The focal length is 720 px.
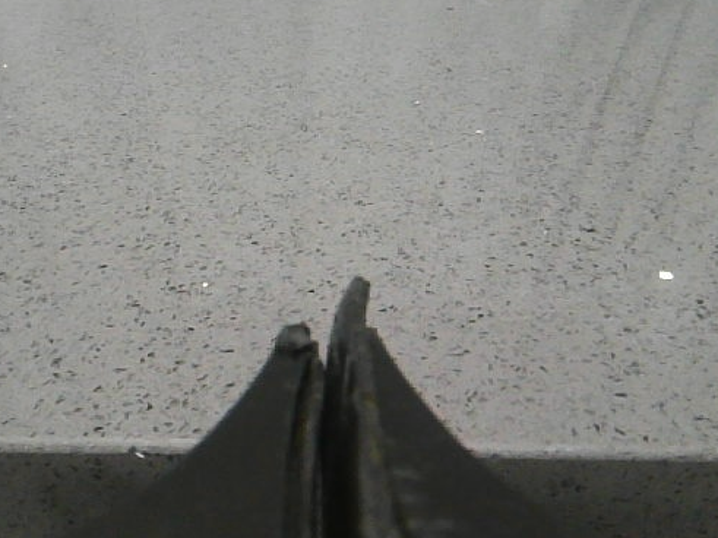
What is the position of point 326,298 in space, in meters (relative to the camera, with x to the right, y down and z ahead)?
(-0.011, 0.010, 0.241)

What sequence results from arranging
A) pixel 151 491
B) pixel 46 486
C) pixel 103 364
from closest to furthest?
pixel 151 491
pixel 46 486
pixel 103 364

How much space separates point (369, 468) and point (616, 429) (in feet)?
0.446

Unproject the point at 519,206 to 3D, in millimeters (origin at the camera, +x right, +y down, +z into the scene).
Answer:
(66, -26, 296)

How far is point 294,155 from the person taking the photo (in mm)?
334

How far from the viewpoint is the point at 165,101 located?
390 millimetres

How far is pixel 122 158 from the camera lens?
0.327m

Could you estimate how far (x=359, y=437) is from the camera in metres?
0.087

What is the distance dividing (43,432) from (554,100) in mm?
316

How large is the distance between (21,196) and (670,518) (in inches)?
10.25

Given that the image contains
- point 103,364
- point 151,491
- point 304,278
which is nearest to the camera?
point 151,491

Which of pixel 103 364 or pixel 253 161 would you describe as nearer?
pixel 103 364

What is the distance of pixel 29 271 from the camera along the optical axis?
0.822 feet

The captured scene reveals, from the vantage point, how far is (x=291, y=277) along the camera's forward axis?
0.251 metres

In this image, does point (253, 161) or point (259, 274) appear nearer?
point (259, 274)

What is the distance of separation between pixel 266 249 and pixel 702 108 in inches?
10.48

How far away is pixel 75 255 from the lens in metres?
0.259

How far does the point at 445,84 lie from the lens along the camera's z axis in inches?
16.53

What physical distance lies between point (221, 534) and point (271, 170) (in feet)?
0.874

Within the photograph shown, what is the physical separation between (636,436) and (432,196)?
0.448 ft

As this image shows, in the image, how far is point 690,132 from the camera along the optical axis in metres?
0.365

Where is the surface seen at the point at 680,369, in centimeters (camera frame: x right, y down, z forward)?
(9.4, 2.9, 21.7)

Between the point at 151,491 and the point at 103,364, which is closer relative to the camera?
the point at 151,491
